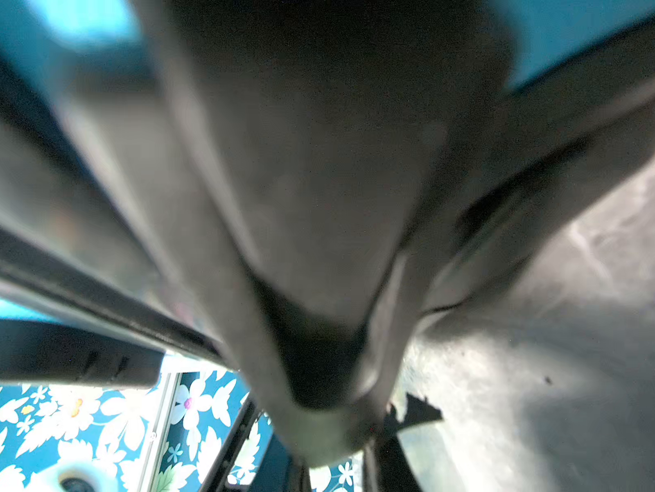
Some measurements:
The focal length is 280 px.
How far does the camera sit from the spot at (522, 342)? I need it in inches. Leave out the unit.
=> 2.9
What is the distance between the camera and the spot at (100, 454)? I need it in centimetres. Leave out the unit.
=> 57.6
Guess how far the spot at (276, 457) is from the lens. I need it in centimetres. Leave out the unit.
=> 7.0
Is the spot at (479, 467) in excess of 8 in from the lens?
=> No
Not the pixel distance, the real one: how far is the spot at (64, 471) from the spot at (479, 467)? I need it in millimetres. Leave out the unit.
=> 813
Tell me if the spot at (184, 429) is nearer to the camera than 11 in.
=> No
